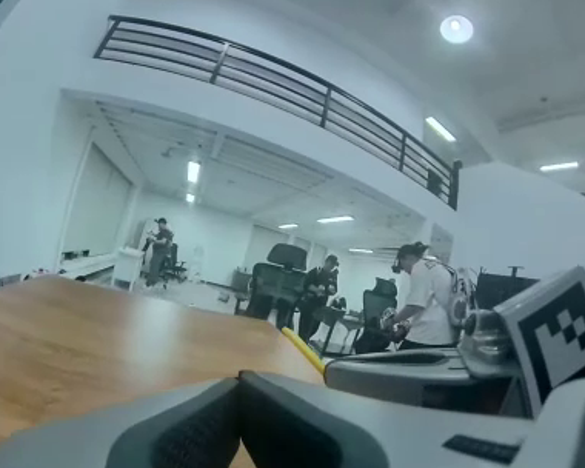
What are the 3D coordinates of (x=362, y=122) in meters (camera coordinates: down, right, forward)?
(-1.848, 1.196, 3.801)

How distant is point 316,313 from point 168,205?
189.51 inches

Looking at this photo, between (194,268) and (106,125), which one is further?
(194,268)

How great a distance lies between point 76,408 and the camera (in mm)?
171

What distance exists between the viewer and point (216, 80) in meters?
2.647

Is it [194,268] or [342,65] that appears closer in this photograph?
[342,65]

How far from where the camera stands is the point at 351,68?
3.814m

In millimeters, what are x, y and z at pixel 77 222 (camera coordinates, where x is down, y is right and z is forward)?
(-349, -3915, 3182)

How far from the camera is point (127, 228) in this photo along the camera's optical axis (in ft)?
17.398

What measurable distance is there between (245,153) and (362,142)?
1.908 m

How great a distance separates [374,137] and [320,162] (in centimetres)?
152.9

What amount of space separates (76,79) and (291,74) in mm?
2840

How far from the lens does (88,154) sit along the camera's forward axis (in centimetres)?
303.9

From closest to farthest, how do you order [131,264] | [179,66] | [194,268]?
[179,66] → [131,264] → [194,268]

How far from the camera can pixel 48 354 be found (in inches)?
9.15

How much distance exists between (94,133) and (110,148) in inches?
33.25

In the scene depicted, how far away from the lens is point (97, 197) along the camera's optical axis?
12.720 ft

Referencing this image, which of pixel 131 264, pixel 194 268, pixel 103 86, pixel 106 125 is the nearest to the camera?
pixel 103 86

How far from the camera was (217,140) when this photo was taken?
3.108 meters

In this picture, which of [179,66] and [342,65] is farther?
[342,65]

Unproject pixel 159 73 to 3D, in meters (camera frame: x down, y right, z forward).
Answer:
(-1.965, -1.439, 2.202)

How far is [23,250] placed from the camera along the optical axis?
1622 millimetres

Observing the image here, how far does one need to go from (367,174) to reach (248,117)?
182.7 cm
